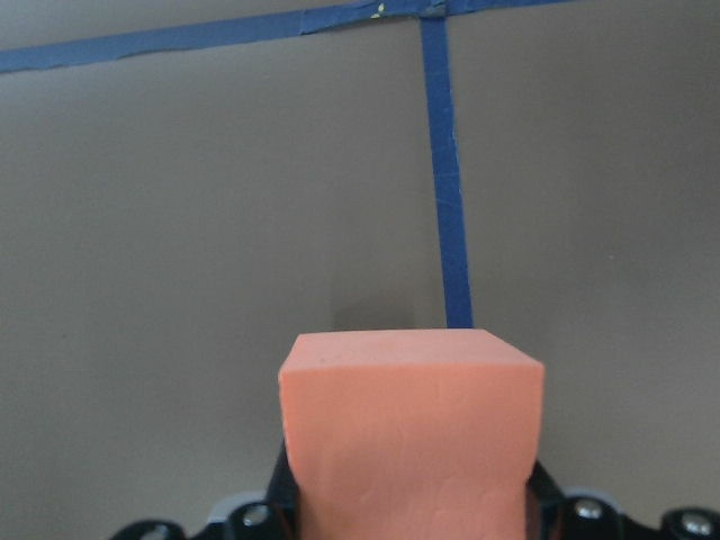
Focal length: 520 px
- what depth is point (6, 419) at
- 8.2 in or so.
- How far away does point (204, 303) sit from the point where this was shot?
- About 8.0 in from the camera.
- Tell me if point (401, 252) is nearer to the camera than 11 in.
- yes
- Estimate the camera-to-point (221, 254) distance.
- The depth is 8.0 in.
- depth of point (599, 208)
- I'd say 7.7 in.
